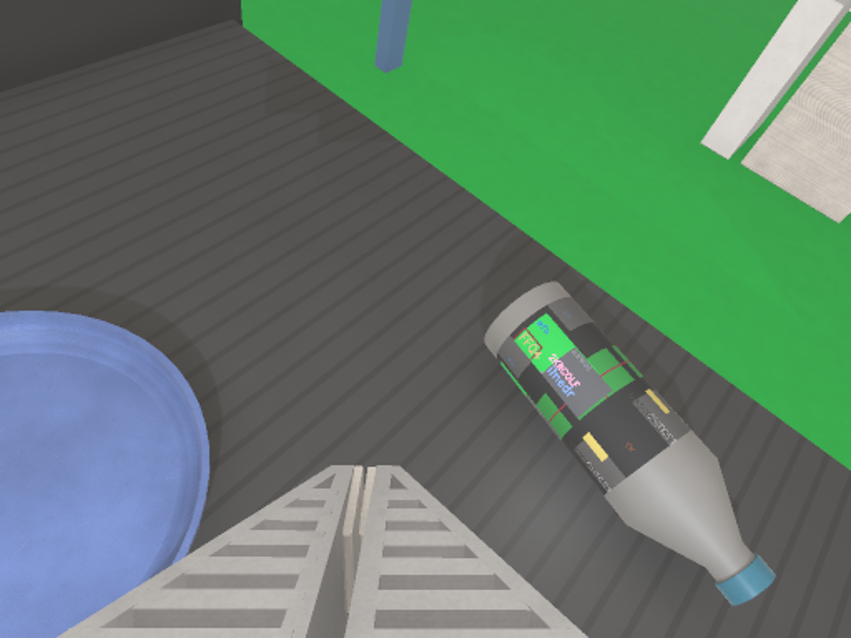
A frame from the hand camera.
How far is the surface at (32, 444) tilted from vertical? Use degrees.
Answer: 90
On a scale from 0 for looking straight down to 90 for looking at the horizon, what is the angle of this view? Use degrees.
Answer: 37
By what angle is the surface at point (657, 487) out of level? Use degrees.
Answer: 45
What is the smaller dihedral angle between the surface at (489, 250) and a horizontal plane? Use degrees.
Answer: 0
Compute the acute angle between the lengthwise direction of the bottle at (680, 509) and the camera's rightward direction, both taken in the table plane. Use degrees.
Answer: 56
